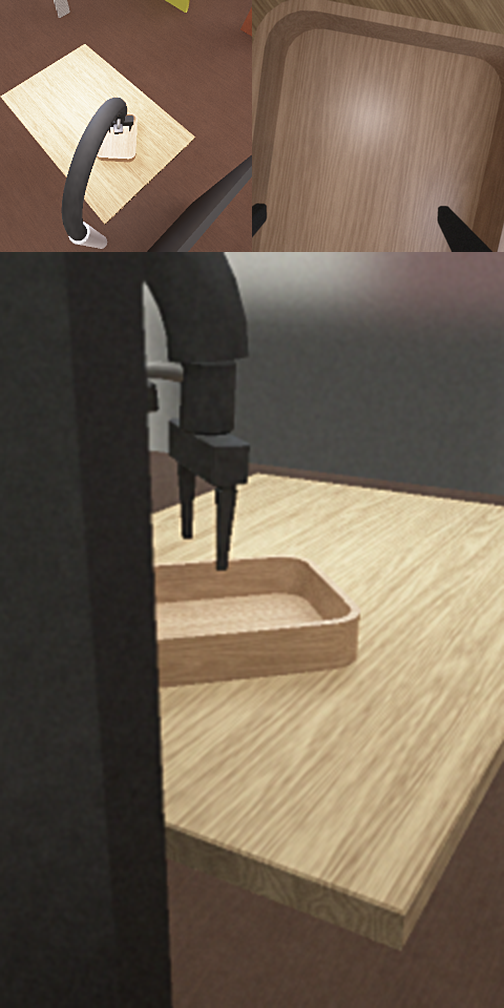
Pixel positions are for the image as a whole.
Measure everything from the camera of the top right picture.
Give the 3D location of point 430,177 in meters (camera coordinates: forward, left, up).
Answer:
(0.226, -0.046, -0.046)

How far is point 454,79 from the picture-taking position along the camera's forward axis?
0.716 ft

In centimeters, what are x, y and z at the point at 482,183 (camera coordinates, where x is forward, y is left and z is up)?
(22.7, -9.3, -5.0)

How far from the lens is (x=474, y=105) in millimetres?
221

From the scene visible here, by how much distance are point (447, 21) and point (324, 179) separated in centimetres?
17.1

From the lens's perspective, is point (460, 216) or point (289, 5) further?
point (460, 216)

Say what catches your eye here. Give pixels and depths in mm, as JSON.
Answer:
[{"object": "tray", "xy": [382, 130], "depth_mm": 220}]

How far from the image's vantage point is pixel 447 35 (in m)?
0.172

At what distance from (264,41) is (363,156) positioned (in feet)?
0.379

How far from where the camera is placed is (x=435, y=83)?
0.218 metres

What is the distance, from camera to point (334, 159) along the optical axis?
22.1cm

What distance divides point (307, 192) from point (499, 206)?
0.511 feet

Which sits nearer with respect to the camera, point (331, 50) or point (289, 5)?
point (289, 5)

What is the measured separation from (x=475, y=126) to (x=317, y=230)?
0.166 metres

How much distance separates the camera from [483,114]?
222mm

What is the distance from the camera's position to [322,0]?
0.167 metres

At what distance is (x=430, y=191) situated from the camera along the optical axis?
22.7 cm
